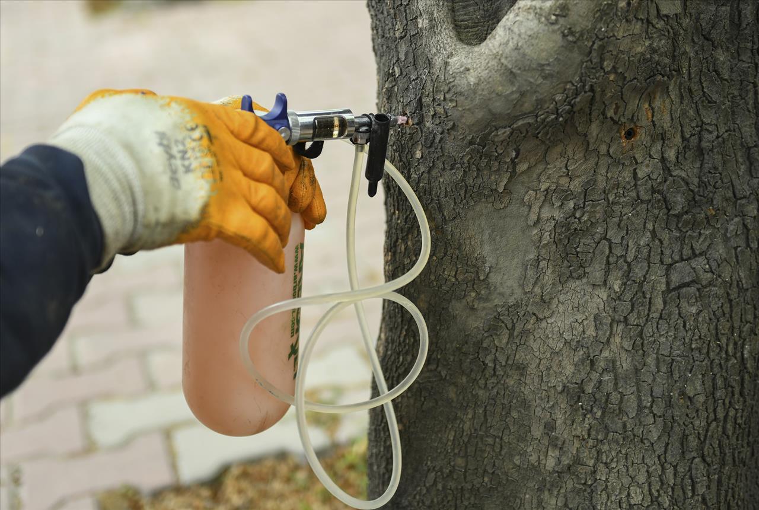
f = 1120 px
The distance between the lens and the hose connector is 86.7cm.
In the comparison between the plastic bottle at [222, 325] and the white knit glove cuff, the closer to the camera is the white knit glove cuff.
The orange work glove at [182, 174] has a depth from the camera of 77.3cm.
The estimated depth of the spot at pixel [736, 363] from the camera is 92.7cm.
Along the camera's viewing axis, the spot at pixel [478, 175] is 89.0cm out.
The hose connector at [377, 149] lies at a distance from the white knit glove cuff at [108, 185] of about 21.6cm.
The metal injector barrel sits 85.5cm from the camera.
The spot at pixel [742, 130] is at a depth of 88.0cm.
